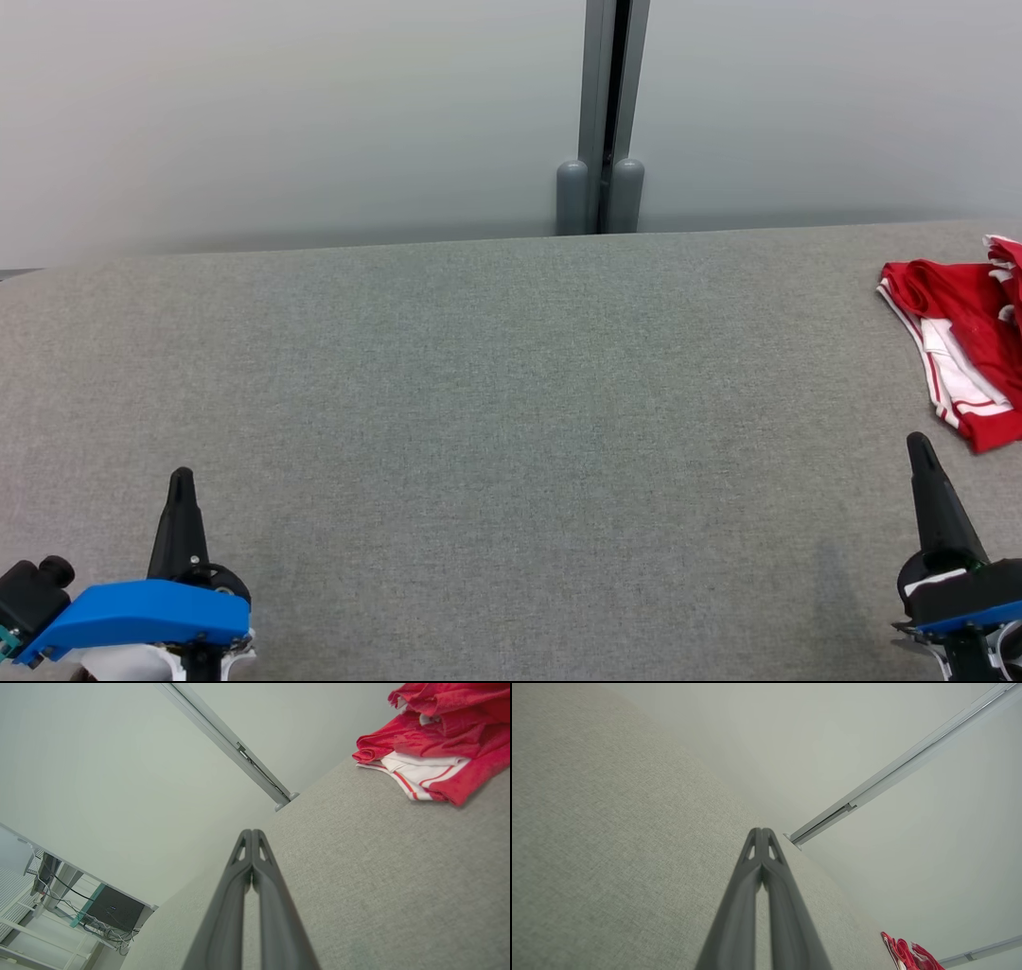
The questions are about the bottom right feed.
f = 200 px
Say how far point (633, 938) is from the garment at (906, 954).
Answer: Measured point to point, point (633, 938) and the garment at (906, 954) are 23.6 inches apart.
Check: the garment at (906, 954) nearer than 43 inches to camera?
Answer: Yes
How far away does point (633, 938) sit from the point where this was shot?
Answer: The depth at point (633, 938) is 5.6 inches.
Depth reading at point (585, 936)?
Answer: The distance between the lens and point (585, 936) is 4.9 inches.
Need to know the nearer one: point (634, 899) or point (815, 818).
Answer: Checking point (634, 899) against point (815, 818), the one with less depth is point (634, 899).
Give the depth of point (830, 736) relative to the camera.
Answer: The range from the camera to point (830, 736) is 23.3 inches.
